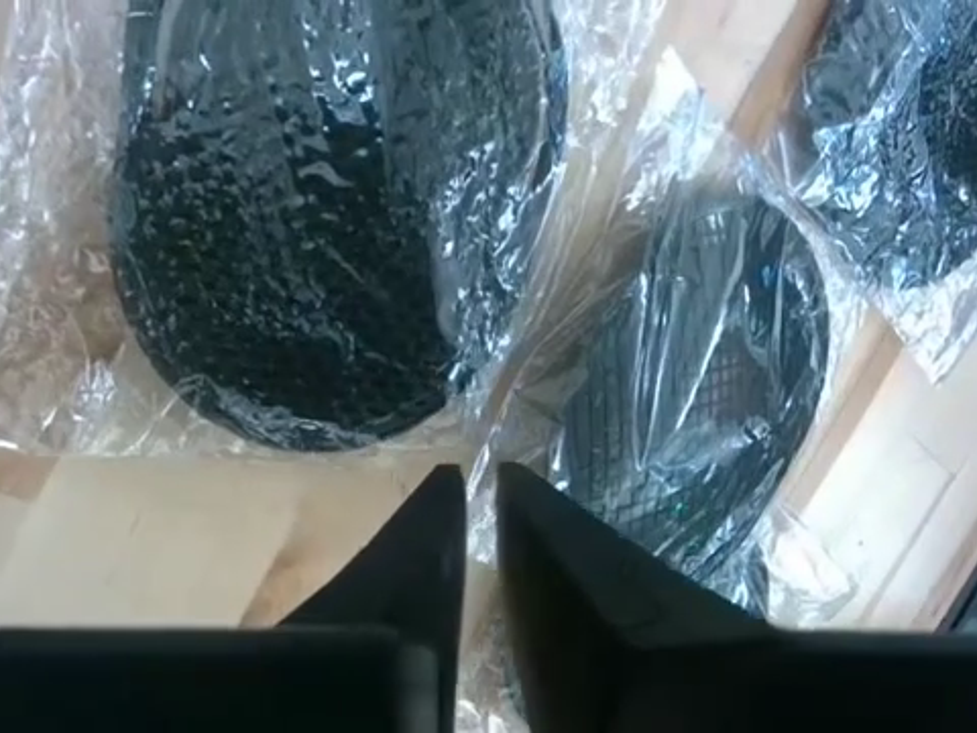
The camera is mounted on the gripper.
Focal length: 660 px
- Lateral shift needed to align the end effector with the dark disc @ (338, 143)? Don't use digits.
- Left twenty-five millimetres.
- Approach-axis distance from fingertips to the dark disc @ (338, 143), please. Don't use digits.
- Nineteen millimetres.
- In the wrist cam view, is the dark disc @ (338, 143) up or down from where the gripper points, and by how much? Don't use digits.
- Up fifty-four millimetres.
